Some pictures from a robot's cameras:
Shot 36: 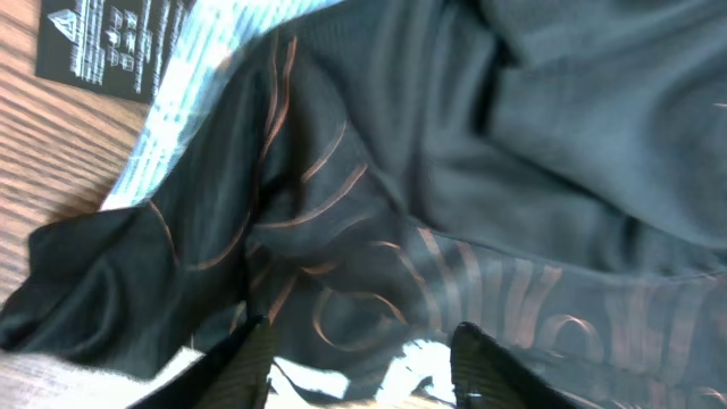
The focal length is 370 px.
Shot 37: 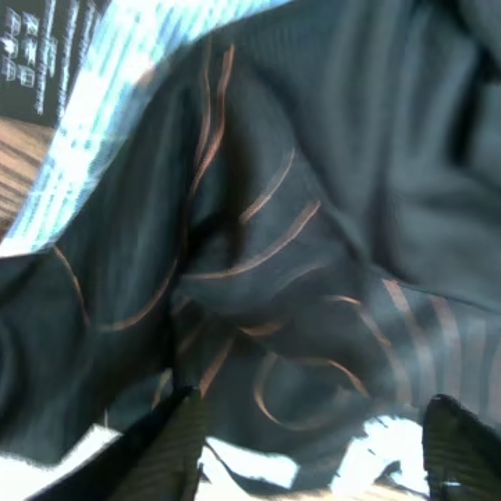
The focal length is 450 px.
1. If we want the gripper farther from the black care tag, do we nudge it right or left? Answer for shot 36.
Right
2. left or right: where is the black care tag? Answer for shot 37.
Left
